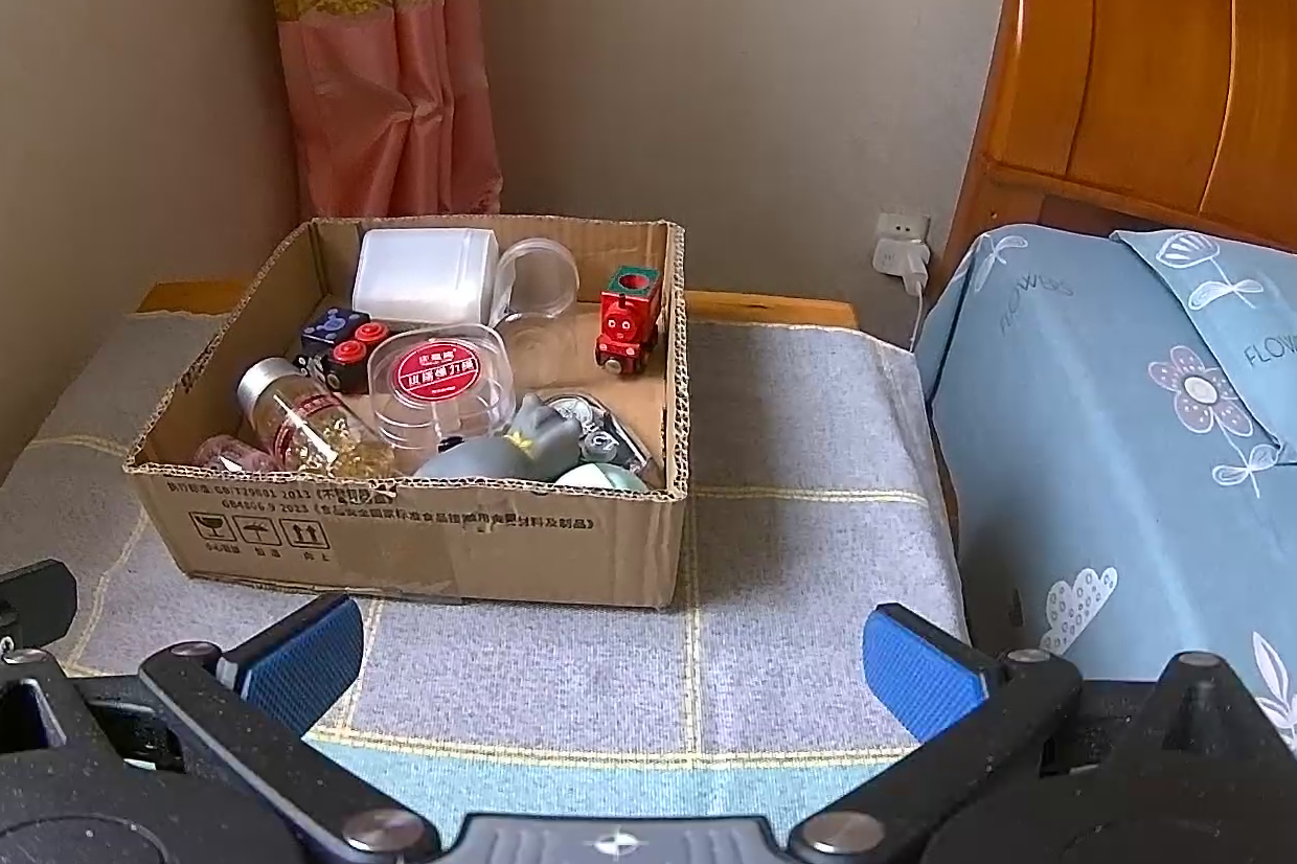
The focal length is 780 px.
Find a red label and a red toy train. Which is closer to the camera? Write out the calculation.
Red label: at (435, 370), depth: about 38.9 cm
Red toy train: at (628, 333), depth: about 43.7 cm
Depths: 38.9 < 43.7
Answer: red label
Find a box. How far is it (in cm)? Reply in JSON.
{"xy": [424, 540], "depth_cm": 32.3}
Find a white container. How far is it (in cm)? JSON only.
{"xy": [418, 275], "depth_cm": 46.3}
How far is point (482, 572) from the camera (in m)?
0.34
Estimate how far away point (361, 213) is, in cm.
85.3
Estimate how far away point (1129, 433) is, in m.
0.63
